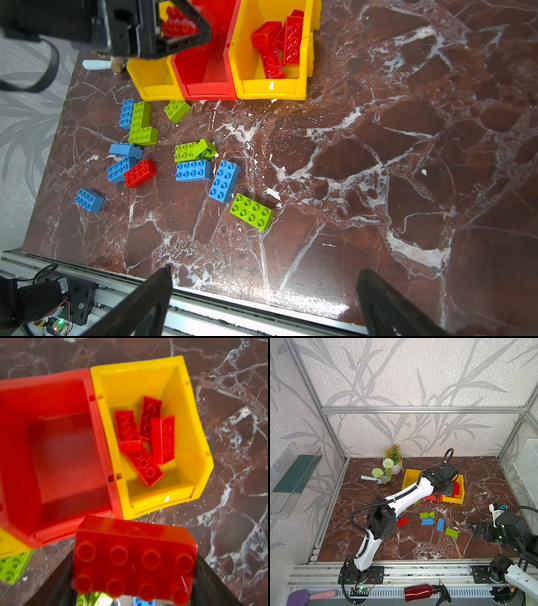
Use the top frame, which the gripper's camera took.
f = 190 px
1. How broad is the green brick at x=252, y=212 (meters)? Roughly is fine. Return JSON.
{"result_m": 0.03}
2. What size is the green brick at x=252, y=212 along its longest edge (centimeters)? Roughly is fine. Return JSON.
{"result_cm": 7}
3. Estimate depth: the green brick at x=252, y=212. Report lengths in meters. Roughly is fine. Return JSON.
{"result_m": 0.29}
